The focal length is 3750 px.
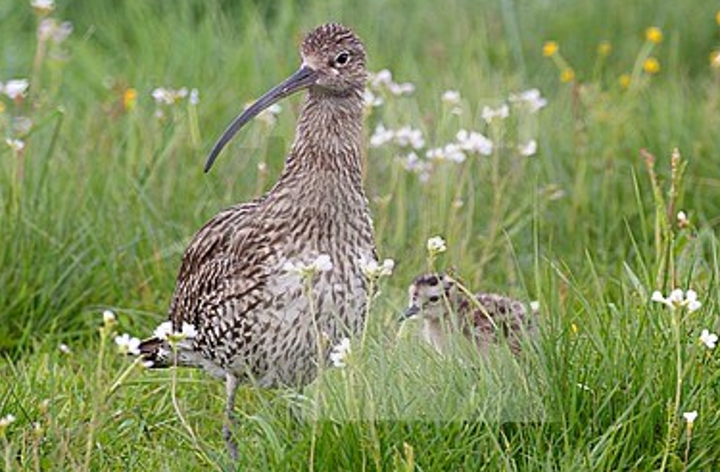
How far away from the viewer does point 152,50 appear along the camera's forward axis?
1661 cm

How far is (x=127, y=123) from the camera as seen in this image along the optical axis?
14.5 metres

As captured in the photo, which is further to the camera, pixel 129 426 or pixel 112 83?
pixel 112 83

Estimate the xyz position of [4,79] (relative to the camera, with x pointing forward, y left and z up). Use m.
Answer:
(16.31, 1.55, 0.68)

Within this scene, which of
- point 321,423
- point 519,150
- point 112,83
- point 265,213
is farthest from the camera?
point 112,83

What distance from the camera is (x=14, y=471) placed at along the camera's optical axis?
32.2 feet

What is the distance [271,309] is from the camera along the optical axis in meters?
10.6

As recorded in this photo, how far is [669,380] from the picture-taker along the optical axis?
977 centimetres

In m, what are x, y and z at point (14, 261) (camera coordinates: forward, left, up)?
(12.47, 1.15, -0.09)

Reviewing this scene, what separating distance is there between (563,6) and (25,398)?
7.54 metres

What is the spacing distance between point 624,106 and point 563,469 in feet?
17.8

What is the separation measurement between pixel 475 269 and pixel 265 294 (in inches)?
90.4

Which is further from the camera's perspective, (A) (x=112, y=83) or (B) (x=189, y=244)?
(A) (x=112, y=83)

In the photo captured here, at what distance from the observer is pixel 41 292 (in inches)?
491

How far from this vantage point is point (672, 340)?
9907 millimetres

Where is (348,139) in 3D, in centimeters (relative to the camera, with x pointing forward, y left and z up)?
(1114, 3, 29)

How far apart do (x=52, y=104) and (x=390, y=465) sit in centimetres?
586

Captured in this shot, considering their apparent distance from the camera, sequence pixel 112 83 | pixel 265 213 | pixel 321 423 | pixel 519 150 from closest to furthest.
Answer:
pixel 321 423 → pixel 265 213 → pixel 519 150 → pixel 112 83

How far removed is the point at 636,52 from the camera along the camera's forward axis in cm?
1724

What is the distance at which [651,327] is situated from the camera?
394 inches

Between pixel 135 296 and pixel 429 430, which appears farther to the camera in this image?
pixel 135 296

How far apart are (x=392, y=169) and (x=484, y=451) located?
15.0 ft

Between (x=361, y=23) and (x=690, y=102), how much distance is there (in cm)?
252
